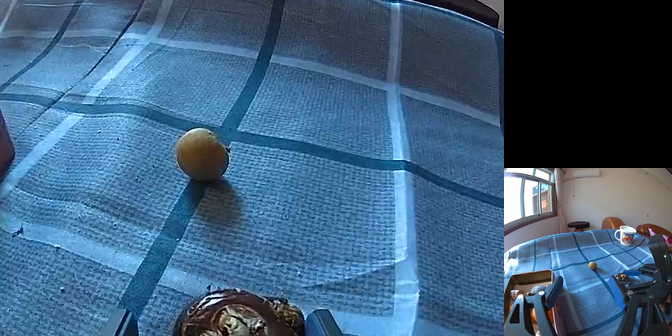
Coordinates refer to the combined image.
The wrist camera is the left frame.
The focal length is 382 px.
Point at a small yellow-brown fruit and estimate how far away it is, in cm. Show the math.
Pixel: (201, 155)
Opposite edges: (175, 155), (229, 155)
Span in pixels = 229 - 175 = 54 px
Physical span ≈ 2.7 cm
Distance from the camera = focal length · physical span / span in pixels = 382 · 2.7 / 54 = 19.1 cm
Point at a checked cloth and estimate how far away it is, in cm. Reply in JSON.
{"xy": [338, 195], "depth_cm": 18.5}
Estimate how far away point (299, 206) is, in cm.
18.0
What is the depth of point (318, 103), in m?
0.246
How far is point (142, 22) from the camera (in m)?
0.318
